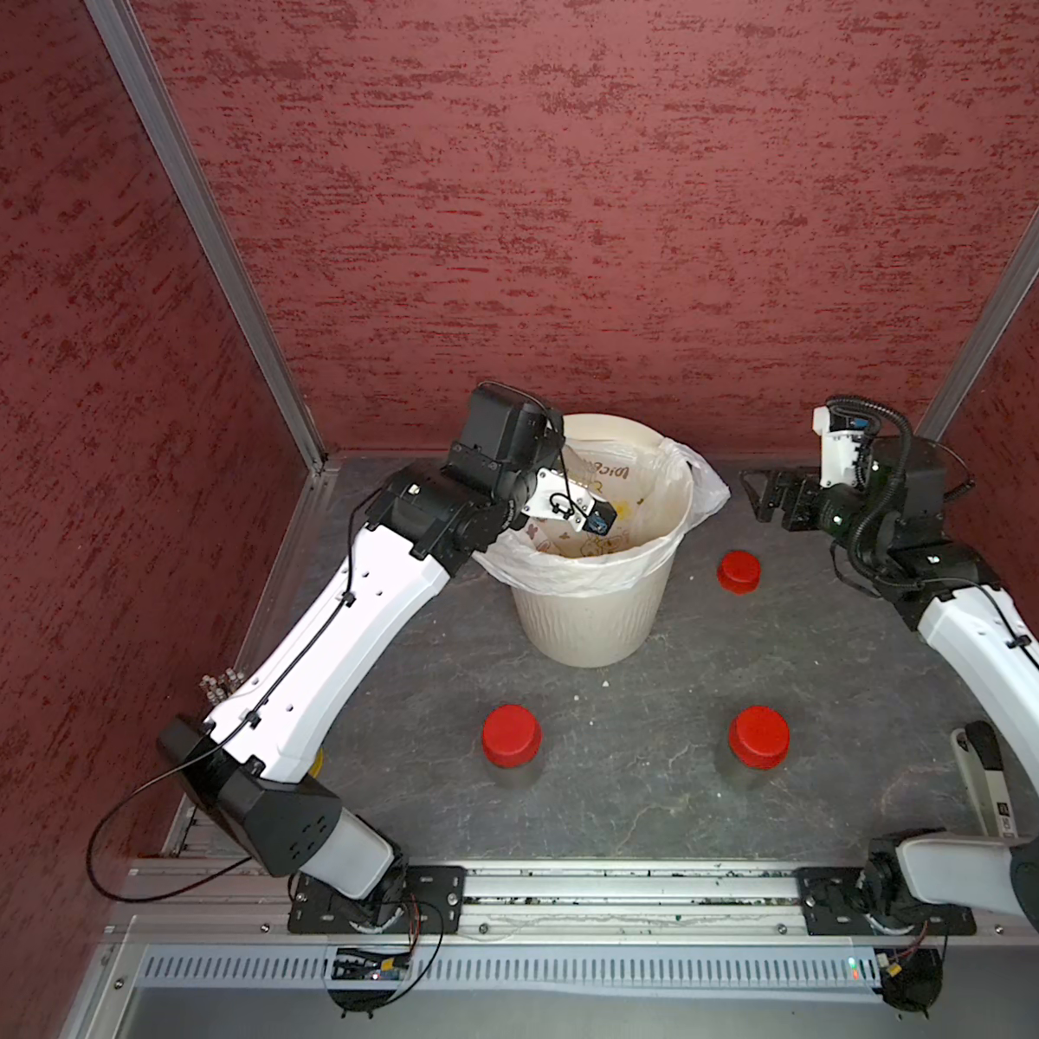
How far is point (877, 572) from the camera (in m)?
0.584
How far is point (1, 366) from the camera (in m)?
0.599
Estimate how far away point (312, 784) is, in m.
0.470
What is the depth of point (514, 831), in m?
0.810
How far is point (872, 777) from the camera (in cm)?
85.7
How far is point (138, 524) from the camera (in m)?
0.783
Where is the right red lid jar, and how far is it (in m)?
(761, 735), 0.770 m
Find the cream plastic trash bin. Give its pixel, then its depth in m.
(604, 629), 0.849 m
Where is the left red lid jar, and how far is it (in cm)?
(513, 736), 76.0 cm
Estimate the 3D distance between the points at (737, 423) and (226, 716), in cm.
98.8
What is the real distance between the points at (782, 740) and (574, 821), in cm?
28.9
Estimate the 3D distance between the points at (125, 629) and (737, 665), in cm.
82.1
